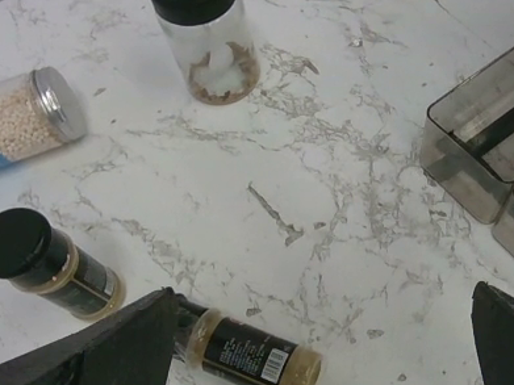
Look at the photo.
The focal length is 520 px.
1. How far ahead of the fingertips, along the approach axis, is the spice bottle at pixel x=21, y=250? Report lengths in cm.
around 8.8 cm
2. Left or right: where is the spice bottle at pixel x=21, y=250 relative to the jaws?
left
